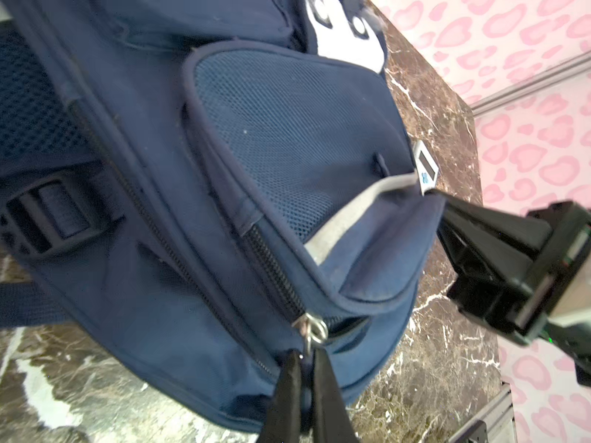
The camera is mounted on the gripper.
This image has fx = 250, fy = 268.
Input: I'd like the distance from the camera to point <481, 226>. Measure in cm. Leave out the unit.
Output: 17.8
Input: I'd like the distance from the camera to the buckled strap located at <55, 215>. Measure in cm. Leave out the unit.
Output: 11.0
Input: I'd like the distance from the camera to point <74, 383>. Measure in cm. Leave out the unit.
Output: 16.0
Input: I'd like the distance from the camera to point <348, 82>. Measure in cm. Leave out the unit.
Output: 16.9
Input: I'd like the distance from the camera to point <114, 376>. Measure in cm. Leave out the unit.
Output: 17.1
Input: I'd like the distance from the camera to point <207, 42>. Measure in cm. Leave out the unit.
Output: 12.1
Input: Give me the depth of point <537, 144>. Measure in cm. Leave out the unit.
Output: 64.0
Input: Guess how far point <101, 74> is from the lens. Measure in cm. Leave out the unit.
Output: 9.7
